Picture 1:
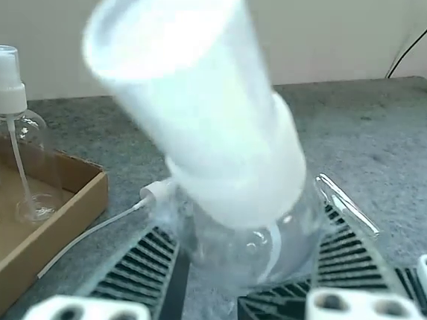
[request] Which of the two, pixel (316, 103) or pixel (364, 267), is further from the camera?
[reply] Pixel (316, 103)
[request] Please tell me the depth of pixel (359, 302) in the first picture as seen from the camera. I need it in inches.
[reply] Approximately 2.8 in
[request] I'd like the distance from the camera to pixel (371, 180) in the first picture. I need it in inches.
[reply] Approximately 14.2 in
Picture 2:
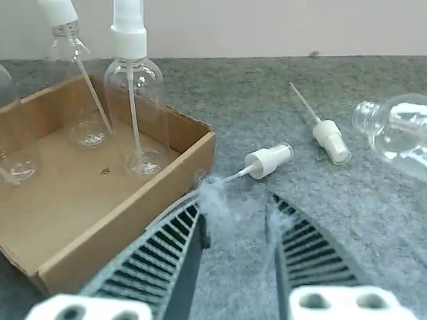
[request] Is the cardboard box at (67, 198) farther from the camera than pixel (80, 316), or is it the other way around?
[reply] The cardboard box at (67, 198)
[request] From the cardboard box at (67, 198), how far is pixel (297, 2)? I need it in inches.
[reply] Approximately 13.7 in
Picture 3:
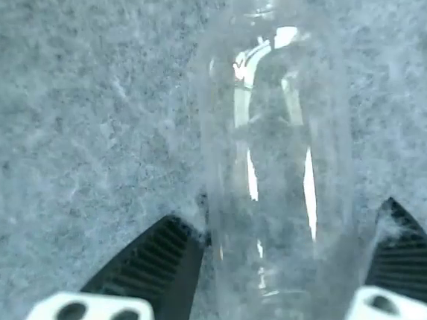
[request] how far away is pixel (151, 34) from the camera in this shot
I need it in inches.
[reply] Approximately 4.2 in
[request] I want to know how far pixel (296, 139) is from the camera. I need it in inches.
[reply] Approximately 4.4 in
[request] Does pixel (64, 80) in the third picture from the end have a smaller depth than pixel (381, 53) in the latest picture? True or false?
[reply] False
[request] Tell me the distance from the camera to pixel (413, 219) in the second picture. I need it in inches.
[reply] Approximately 10.2 in
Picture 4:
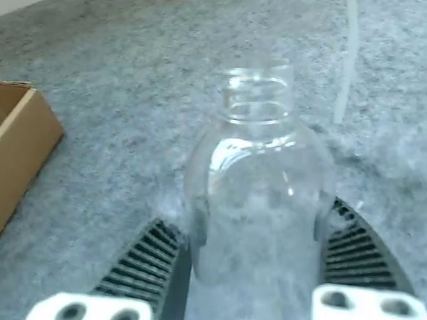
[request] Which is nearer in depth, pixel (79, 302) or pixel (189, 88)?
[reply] Pixel (79, 302)
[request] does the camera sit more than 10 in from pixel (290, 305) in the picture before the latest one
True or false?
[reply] False
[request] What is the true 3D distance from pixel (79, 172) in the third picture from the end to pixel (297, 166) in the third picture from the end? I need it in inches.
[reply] Approximately 7.3 in
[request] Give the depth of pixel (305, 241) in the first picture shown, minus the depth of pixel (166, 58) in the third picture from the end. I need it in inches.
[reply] -13.4 in
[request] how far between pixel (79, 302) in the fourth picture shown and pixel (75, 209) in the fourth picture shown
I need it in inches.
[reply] Approximately 5.4 in
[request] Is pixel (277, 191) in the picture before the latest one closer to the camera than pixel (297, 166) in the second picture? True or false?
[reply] True
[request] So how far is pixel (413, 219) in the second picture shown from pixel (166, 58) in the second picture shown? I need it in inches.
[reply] Approximately 13.1 in
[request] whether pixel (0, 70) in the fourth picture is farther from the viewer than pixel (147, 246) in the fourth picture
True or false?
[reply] True
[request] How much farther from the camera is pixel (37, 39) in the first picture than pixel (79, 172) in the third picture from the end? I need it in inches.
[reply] 4.7 in
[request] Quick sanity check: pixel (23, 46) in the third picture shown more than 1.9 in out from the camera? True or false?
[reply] True
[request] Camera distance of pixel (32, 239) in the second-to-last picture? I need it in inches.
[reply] Approximately 4.6 in
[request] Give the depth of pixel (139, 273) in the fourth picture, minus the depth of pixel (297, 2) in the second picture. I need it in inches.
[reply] -12.6 in
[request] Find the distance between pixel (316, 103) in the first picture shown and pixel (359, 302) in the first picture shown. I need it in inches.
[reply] Approximately 17.5 in
